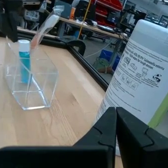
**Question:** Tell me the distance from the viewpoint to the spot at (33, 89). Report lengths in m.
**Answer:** 0.371 metres.

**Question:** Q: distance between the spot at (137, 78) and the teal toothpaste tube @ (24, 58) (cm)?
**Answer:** 22.5 centimetres.

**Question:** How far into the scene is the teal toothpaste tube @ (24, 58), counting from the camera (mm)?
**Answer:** 331 millimetres.

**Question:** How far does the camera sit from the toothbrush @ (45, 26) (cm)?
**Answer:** 33.7 centimetres.

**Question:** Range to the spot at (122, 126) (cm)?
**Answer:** 8.3 centimetres.

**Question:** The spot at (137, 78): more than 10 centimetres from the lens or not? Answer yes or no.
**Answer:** Yes.

